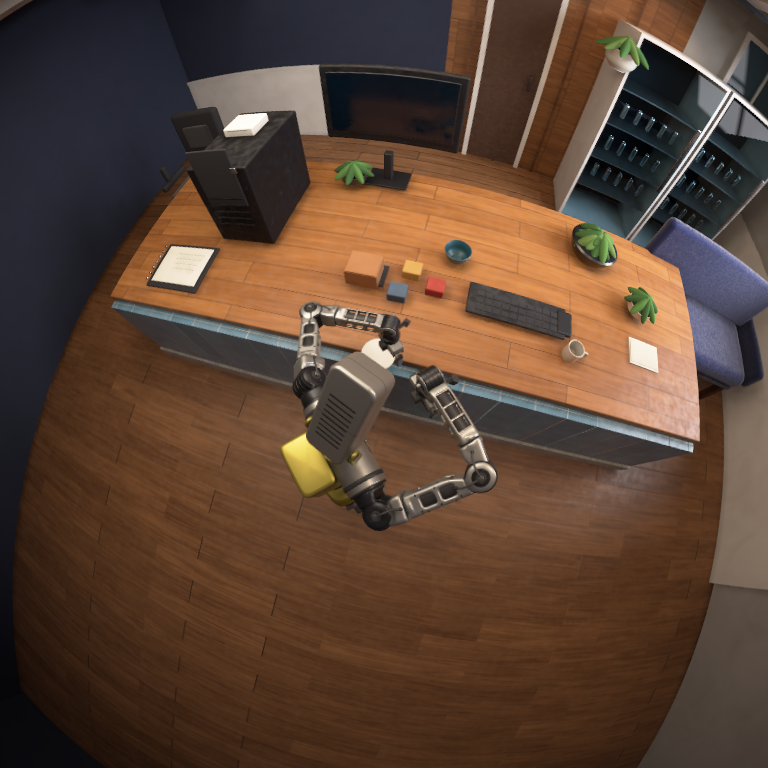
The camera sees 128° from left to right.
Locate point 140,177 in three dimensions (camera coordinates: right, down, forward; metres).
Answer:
(-2.779, -2.357, 2.710)

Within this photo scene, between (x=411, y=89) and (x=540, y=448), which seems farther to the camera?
(x=540, y=448)

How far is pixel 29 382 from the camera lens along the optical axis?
6.687 ft

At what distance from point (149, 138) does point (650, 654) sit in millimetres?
7133

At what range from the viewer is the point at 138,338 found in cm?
249.8

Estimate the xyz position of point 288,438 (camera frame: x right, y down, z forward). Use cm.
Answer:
(-64.5, 36.8, 223.4)

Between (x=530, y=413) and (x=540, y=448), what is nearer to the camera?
(x=530, y=413)

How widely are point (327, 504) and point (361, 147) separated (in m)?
3.630

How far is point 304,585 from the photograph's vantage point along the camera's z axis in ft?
6.312

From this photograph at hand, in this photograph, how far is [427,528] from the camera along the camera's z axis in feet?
6.713

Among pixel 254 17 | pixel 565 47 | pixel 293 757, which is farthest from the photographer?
pixel 254 17

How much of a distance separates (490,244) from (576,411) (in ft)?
3.258

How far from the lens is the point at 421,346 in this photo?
4.990ft

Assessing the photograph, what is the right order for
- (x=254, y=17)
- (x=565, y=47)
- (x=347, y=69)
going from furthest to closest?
(x=254, y=17) → (x=565, y=47) → (x=347, y=69)

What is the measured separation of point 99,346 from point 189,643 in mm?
2729

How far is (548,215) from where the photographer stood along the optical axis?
1.809m

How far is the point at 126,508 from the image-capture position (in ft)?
6.698

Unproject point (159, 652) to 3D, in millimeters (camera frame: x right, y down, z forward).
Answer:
(-1752, 2095, 1673)

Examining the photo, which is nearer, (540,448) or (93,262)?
(540,448)

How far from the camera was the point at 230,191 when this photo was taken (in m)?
1.334

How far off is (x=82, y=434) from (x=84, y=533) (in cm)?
88.6

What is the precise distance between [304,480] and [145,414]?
7.111 ft

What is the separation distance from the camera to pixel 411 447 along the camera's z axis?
7.262ft
